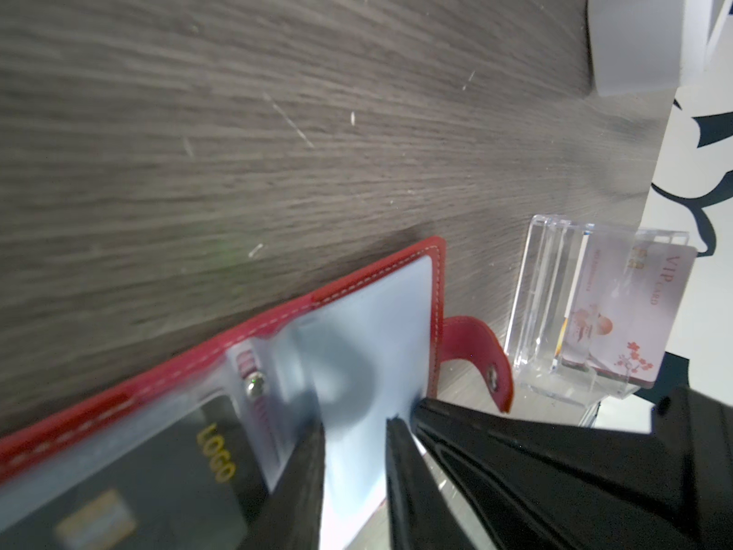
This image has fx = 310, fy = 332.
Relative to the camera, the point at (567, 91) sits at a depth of 7.1 in.
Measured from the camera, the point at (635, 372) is 8.2 in away.
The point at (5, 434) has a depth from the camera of 1.9 in.
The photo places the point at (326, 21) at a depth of 2.7 in.
